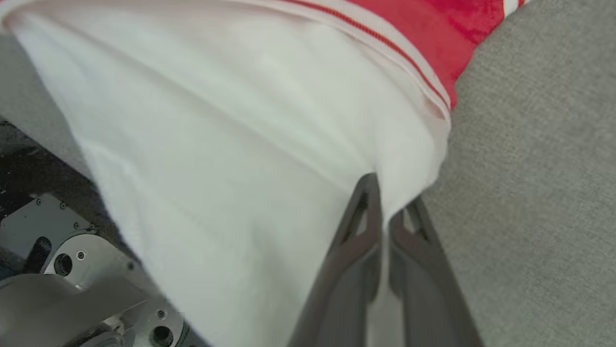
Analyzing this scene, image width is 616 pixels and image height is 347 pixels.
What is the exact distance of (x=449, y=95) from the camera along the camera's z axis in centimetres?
17.0

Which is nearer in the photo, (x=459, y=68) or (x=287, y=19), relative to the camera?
(x=287, y=19)

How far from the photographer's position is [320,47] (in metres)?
0.139

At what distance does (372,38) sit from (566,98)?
3.95 inches

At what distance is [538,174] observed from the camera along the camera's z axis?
17.0 centimetres

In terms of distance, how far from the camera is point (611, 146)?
16.1 cm

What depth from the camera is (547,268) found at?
0.173m

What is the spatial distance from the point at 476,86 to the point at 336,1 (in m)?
0.078

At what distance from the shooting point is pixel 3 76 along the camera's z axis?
244 mm

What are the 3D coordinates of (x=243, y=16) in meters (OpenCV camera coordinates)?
(-0.023, -0.057, 0.144)

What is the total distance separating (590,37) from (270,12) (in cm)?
14.5

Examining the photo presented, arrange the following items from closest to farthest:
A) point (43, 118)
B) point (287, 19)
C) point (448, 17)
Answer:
point (287, 19) → point (448, 17) → point (43, 118)

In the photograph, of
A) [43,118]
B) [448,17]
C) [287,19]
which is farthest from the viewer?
[43,118]

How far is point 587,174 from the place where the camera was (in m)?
0.165

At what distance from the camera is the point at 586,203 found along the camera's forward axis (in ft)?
0.544

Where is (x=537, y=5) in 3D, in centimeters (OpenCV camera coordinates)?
(10.7, -7.9, 16.5)

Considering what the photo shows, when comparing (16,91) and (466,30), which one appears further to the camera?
(16,91)

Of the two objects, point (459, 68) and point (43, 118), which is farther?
point (43, 118)

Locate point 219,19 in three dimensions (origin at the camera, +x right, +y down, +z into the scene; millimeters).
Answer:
(-32, -56, 146)

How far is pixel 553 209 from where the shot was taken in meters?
0.170

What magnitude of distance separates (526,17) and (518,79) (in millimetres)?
30

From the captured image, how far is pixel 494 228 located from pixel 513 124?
50mm

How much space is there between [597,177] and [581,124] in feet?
0.085
